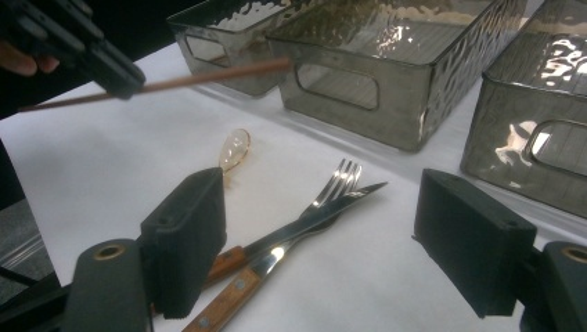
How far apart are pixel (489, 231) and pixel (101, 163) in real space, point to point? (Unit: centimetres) Just about 33.9 cm.
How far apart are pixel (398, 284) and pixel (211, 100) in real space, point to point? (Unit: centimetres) Just about 28.9 cm.
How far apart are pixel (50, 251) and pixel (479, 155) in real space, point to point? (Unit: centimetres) Just about 32.5 cm.
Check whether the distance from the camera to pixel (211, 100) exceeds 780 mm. nope
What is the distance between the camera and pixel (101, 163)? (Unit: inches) About 12.1 in from the camera.
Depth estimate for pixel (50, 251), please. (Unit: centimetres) It's roughly 23.5 cm from the lens.
